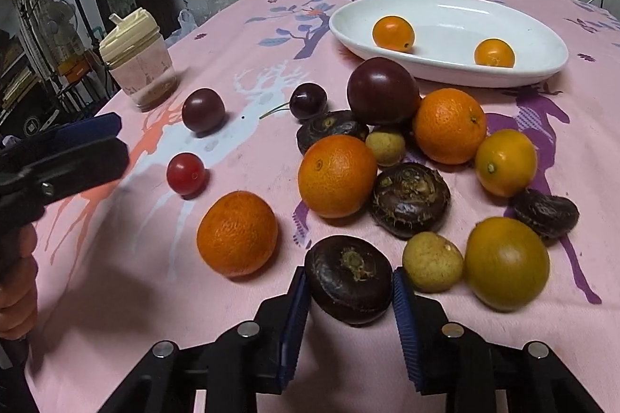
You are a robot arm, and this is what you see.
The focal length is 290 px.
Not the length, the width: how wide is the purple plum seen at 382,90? Something like 0.041m.
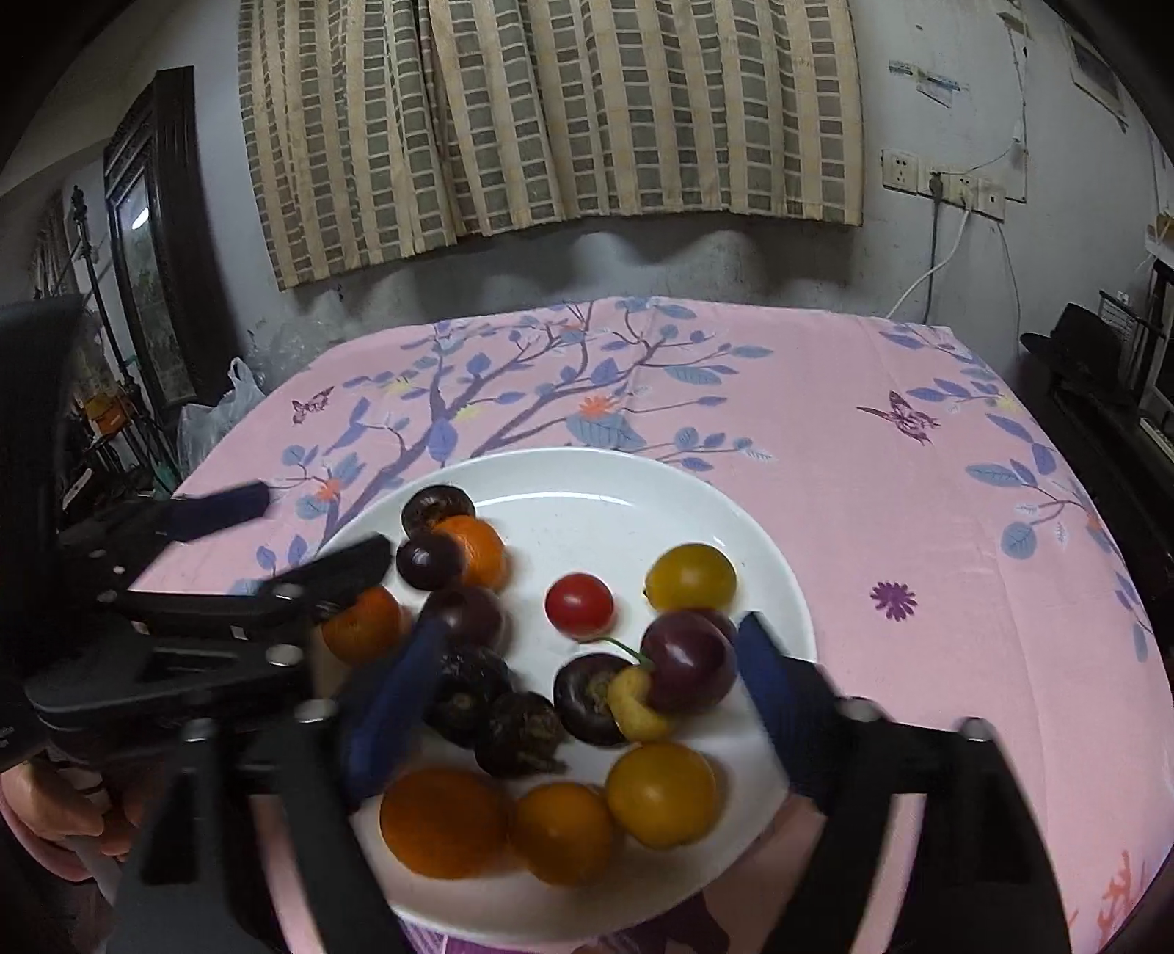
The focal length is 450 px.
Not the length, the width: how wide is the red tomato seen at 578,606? Something like 0.030m.
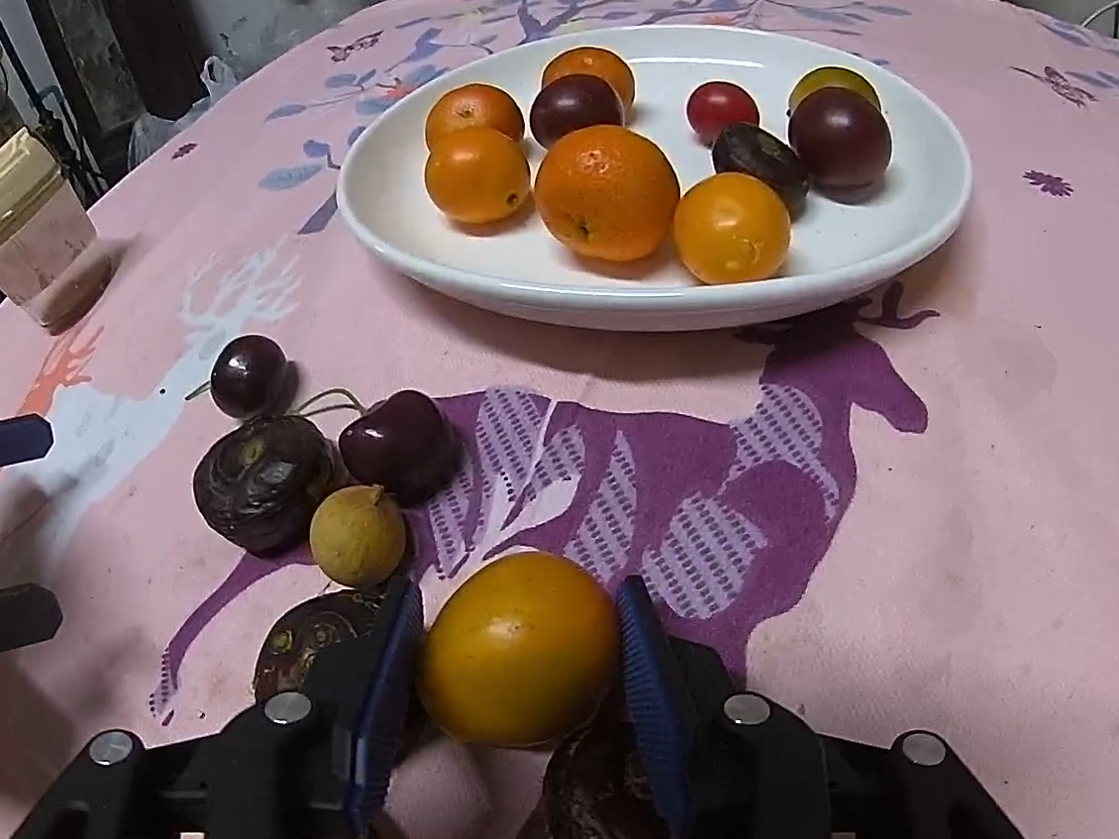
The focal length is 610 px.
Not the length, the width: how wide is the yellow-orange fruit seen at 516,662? Something like 0.035m.
